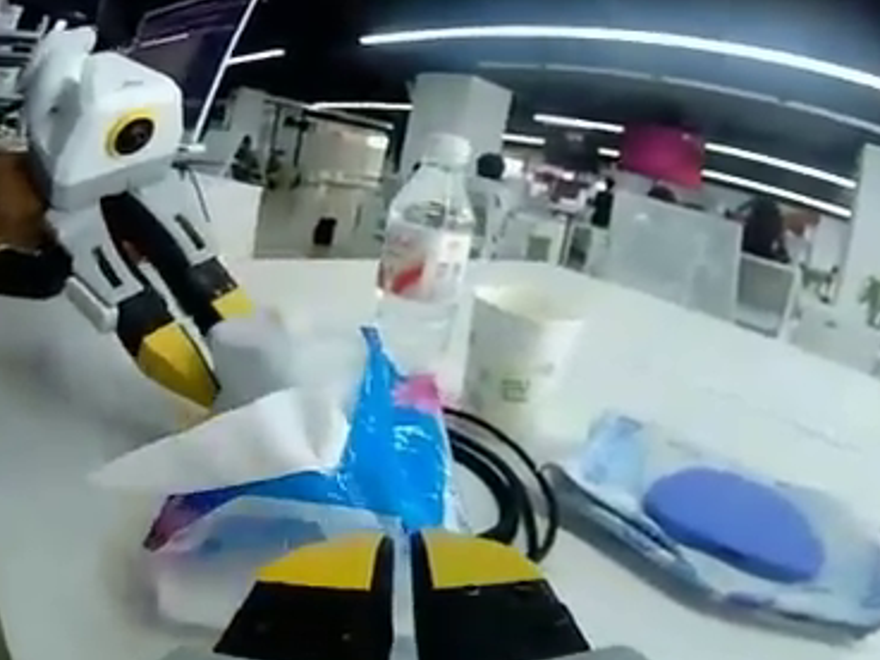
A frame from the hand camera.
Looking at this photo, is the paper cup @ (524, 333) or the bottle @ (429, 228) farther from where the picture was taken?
the bottle

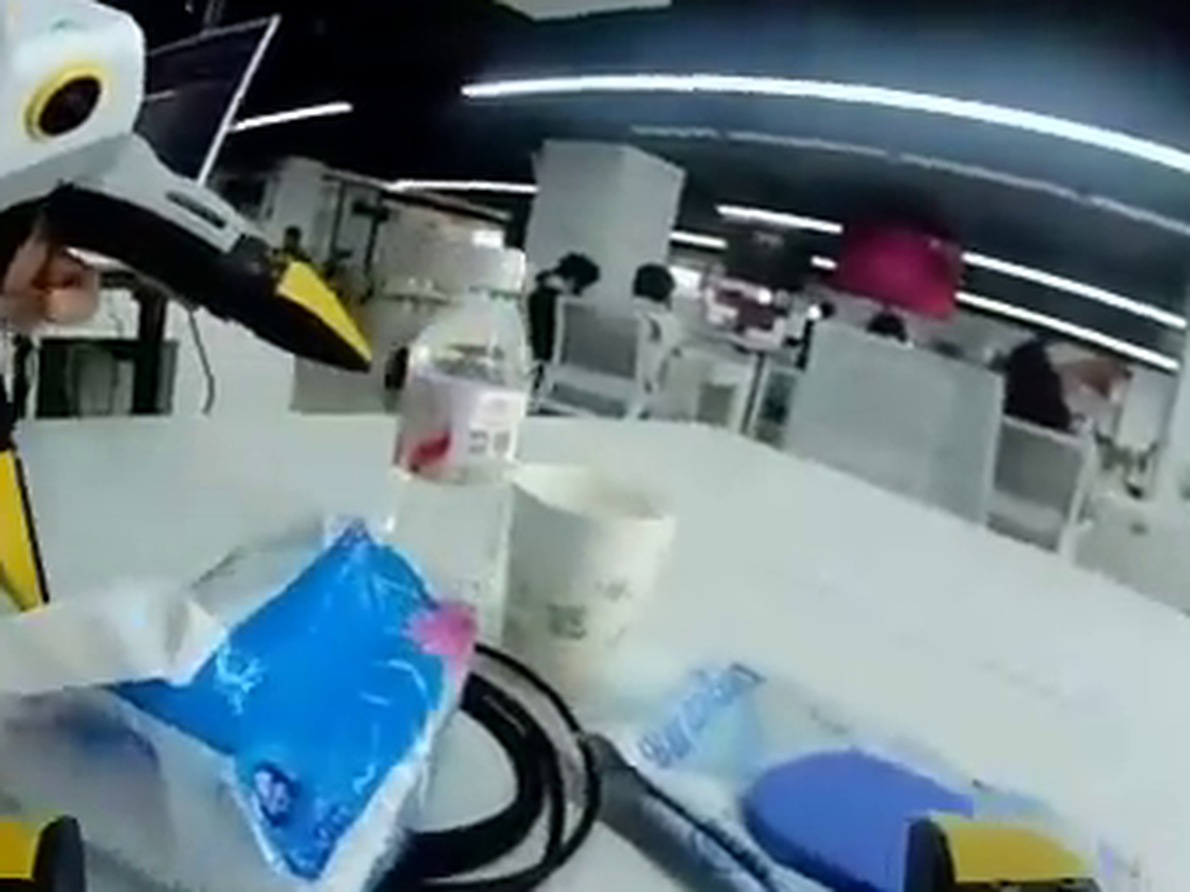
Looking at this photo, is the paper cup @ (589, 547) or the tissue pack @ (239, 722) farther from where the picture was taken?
the paper cup

